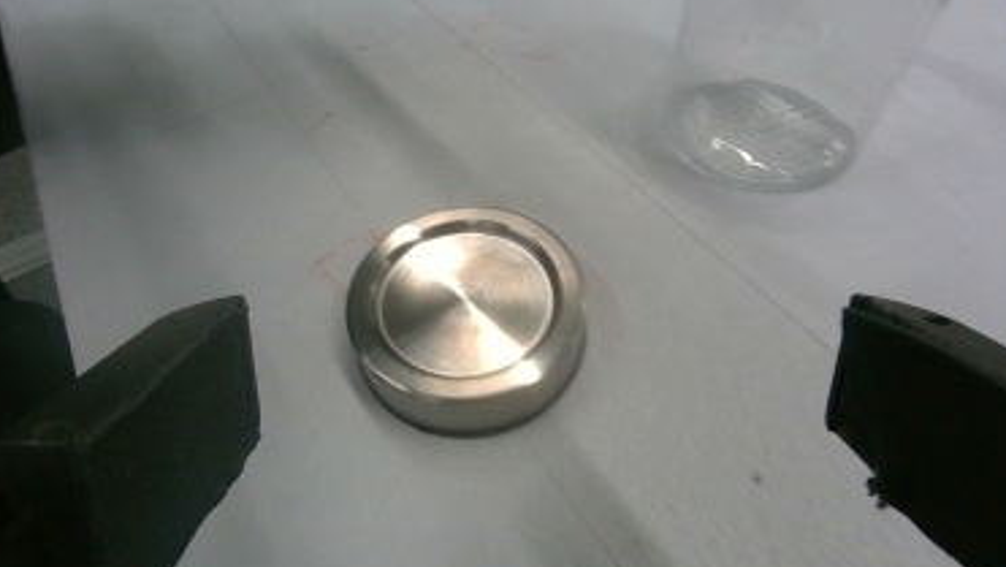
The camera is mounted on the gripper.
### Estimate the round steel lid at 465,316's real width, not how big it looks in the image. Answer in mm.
Roughly 68 mm.

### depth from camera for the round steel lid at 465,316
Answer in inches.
It's about 6.8 in away.

